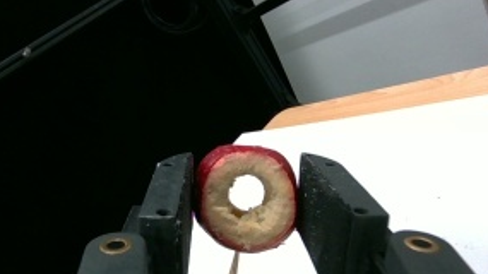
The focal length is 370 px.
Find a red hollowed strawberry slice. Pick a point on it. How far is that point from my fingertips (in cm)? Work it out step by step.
Where the fingertips would meet: pixel (244, 182), depth ≈ 11.2 cm
Red hollowed strawberry slice: pixel (249, 232), depth ≈ 8.4 cm
Forward = object depth - fingertip depth = 8.4 - 11.2 = -2.8 cm
Right of the fingertips ≈ -0.1 cm
Down from the fingertips ≈ 1.0 cm
Straight-line distance = √(forward² + right² + down²) = √((-2.8)² + (-0.1)² + 1.0²) = 3.0 cm
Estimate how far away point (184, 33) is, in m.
1.342
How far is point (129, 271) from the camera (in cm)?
6.2
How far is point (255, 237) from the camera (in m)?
0.084
